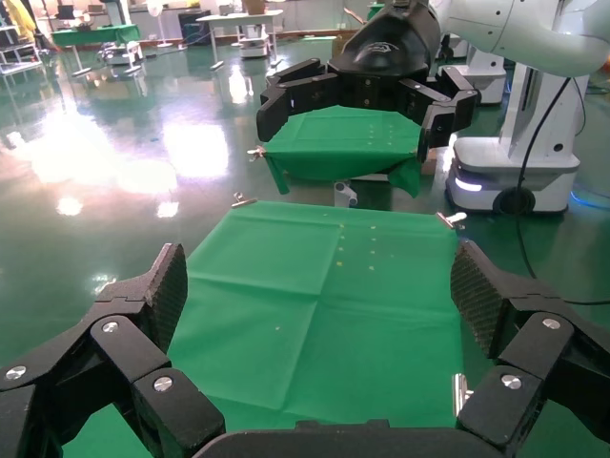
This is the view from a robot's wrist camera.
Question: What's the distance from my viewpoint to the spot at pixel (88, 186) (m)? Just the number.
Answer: 2.328

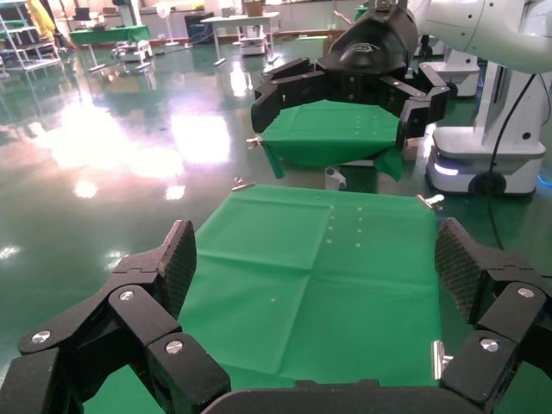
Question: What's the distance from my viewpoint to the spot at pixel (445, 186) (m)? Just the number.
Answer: 1.847

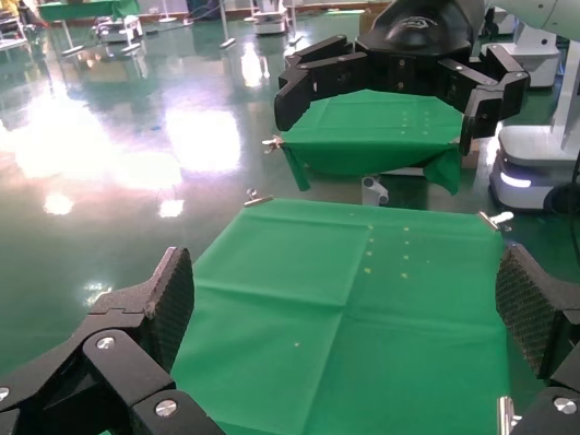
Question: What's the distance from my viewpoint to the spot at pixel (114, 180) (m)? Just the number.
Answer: 2.427

